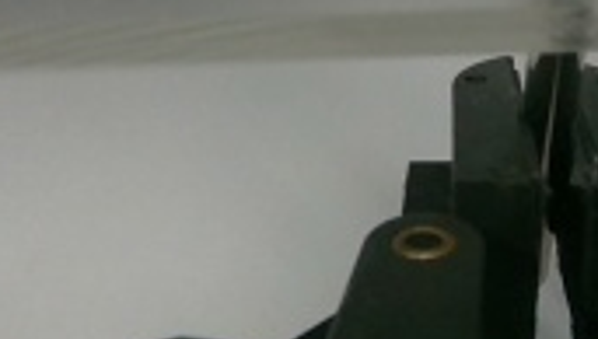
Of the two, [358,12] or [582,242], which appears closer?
[582,242]

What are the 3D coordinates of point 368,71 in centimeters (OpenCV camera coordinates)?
(1.3, -1.8, 13.7)

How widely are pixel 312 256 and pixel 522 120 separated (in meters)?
0.061

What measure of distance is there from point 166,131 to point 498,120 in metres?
0.082

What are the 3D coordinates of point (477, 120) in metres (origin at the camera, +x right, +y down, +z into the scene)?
(0.020, -0.005, 0.083)

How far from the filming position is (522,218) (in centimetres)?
7.3

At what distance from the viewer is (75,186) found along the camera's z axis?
0.151m

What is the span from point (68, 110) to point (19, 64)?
0.040ft

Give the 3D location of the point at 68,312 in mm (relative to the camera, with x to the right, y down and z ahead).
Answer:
(-37, 23, 142)

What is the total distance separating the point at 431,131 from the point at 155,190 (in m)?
0.051

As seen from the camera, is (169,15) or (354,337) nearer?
(354,337)

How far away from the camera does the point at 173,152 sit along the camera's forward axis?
14.9 centimetres

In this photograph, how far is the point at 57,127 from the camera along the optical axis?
0.156 metres

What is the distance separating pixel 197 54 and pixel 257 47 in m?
0.011

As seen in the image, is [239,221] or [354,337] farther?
[239,221]

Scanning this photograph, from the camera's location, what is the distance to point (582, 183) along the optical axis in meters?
0.074

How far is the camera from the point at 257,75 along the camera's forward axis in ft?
0.476

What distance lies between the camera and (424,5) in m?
0.129

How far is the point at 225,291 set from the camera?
5.37 inches

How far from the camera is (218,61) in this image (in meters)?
0.144
